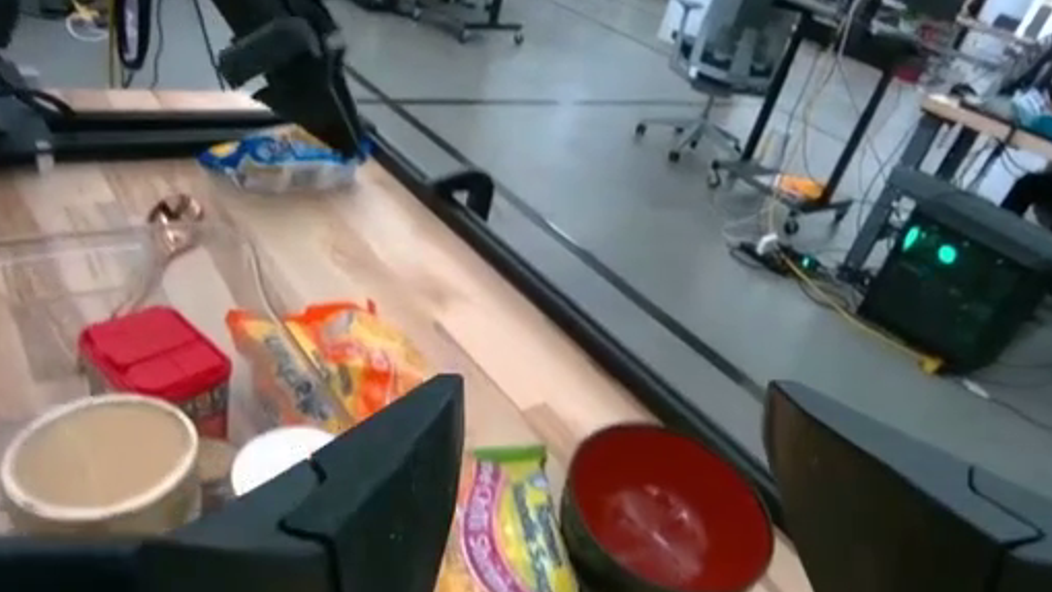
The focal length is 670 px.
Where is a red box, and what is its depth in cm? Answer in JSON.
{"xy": [149, 357], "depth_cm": 32.1}
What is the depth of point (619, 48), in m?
5.33
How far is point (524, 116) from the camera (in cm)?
385.9
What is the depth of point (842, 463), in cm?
8.1
